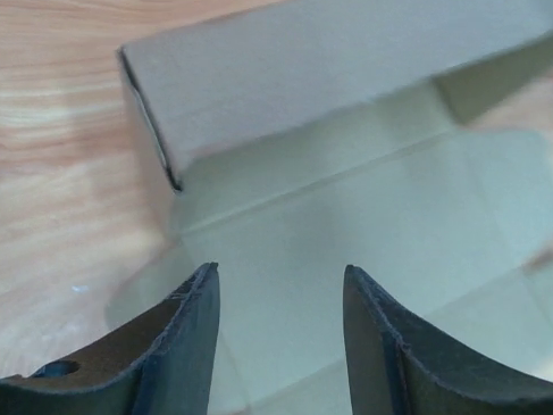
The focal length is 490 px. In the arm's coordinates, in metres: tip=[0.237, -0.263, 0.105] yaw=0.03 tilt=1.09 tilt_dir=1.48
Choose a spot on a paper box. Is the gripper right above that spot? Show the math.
Paper box: at (304, 101)
Spot straight below the gripper: (235, 287)
Gap right in the image ~ 0.007 m
Gap up in the image ~ 0.055 m
Image right, in the arm's axes = (cos(yaw), sin(yaw)) = (cos(0.03), sin(0.03)) = (1.000, 0.030)
Image up, in the arm's axes = (-sin(yaw), cos(yaw)) = (-0.030, 1.000)
Move = gap right * image right + gap up * image up = 0.007 * (1.000, 0.030) + 0.055 * (-0.030, 1.000) = (0.005, 0.055) m
Goal = tip + move = (0.237, -0.263) + (0.005, 0.055) = (0.242, -0.208) m
Length of the move = sqrt(0.005**2 + 0.055**2) = 0.055 m
Lined up (within 0.02 m)? 0.055 >= 0.02, so no
